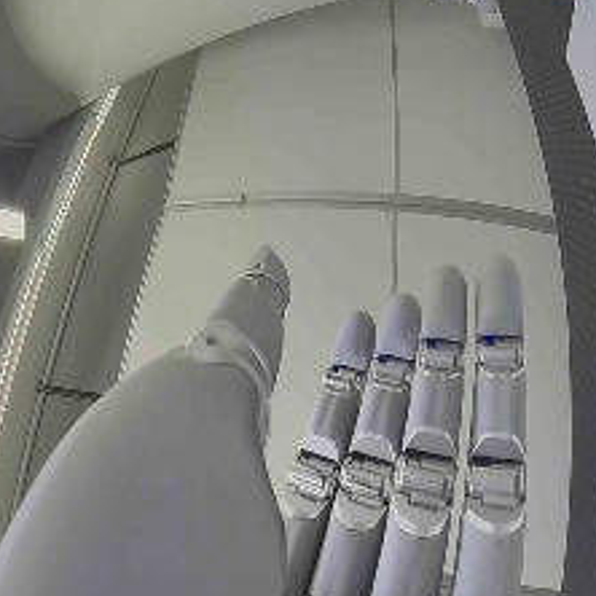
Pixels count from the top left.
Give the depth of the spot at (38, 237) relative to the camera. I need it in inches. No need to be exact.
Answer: 56 in
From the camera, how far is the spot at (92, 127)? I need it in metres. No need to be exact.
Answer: 1.70 m
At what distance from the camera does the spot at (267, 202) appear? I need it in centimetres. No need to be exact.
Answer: 119 cm
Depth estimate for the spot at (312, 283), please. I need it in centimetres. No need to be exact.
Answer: 106 cm
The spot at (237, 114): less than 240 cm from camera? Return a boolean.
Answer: true
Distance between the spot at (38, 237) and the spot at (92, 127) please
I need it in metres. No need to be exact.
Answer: 0.58 m
